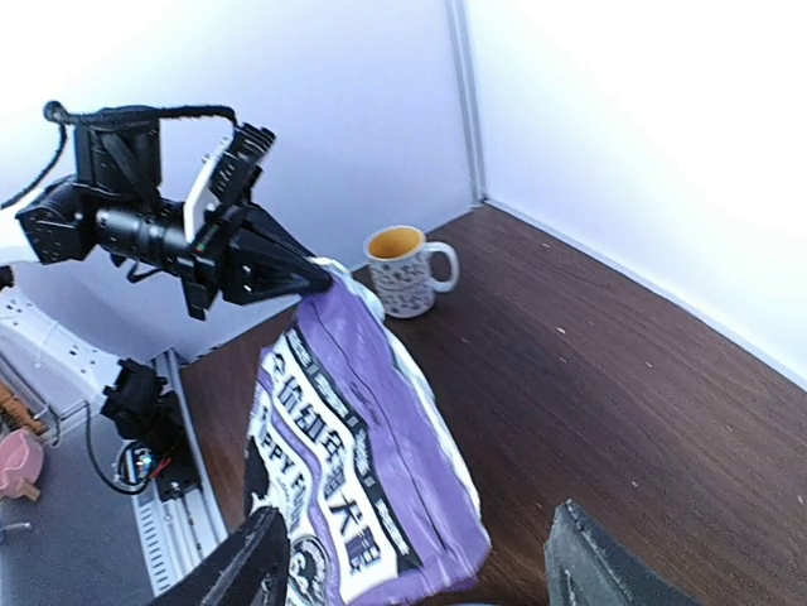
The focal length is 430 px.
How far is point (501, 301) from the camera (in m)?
0.66
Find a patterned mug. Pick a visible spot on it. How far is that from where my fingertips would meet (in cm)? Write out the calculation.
Where the fingertips would meet: pixel (416, 529), depth ~ 9.2 cm
Patterned mug: pixel (406, 268), depth ~ 60.4 cm
Ahead = object depth - fingertip depth = 60.4 - 9.2 = 51.2 cm
Right of the fingertips ~ -0.6 cm
Down from the fingertips ~ -9.9 cm
Straight-line distance = sqrt(ahead**2 + right**2 + down**2) = sqrt(51.2**2 + (-0.6)**2 + (-9.9)**2) = 52.2 cm
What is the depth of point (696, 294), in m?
0.57
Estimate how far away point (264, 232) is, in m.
0.30
